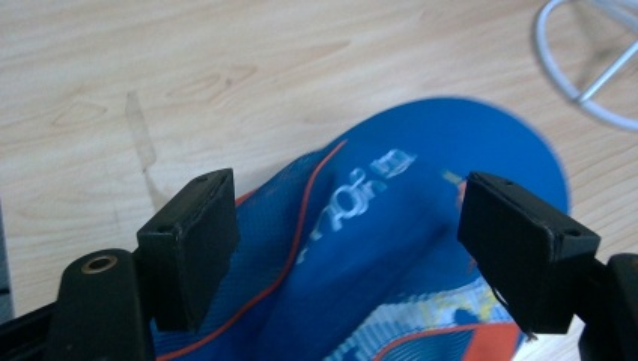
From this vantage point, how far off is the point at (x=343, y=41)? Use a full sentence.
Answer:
The camera sees the point at (x=343, y=41) at a depth of 24.2 cm.
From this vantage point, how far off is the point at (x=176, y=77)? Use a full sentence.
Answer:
The camera sees the point at (x=176, y=77) at a depth of 21.8 cm.
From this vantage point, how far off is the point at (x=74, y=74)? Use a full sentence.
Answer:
The camera sees the point at (x=74, y=74) at a depth of 21.2 cm.
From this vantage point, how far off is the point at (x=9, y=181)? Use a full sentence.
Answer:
The camera sees the point at (x=9, y=181) at a depth of 18.5 cm.
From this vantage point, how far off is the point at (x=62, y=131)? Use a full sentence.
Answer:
The camera sees the point at (x=62, y=131) at a depth of 19.8 cm.
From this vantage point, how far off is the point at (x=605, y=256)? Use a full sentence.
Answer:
The camera sees the point at (x=605, y=256) at a depth of 20.3 cm.
